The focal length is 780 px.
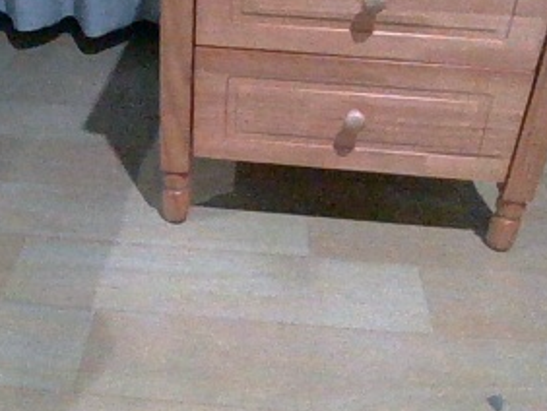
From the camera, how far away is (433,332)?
848 mm

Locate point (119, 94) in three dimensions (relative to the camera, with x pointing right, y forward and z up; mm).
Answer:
(-258, 1270, 186)

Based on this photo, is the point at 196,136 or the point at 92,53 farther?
the point at 92,53

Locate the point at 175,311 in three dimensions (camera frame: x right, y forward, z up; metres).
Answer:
(-0.108, 0.841, -0.115)

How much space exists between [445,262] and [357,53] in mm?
287

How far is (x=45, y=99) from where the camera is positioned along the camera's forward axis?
4.042 ft

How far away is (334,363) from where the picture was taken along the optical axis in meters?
0.795

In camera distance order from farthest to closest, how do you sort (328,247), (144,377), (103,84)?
(103,84) > (328,247) > (144,377)

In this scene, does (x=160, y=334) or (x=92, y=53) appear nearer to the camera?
(x=160, y=334)

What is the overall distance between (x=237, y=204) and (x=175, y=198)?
0.110m

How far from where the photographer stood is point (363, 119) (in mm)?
859

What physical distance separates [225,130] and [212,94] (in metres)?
0.047

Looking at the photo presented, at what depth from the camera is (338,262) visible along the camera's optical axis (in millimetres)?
936

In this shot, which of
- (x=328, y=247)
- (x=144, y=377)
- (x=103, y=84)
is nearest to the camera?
(x=144, y=377)

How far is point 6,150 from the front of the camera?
109.6 centimetres

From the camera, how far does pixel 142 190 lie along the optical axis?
3.381ft

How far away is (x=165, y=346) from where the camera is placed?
0.793 m

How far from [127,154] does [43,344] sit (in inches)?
15.60

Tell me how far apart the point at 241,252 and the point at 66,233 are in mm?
216

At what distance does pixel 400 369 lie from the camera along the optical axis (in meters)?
0.798

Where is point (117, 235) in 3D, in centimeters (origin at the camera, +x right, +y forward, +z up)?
(-19.4, 94.8, -3.7)

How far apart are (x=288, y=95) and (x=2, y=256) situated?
383mm

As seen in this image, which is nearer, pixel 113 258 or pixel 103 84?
pixel 113 258
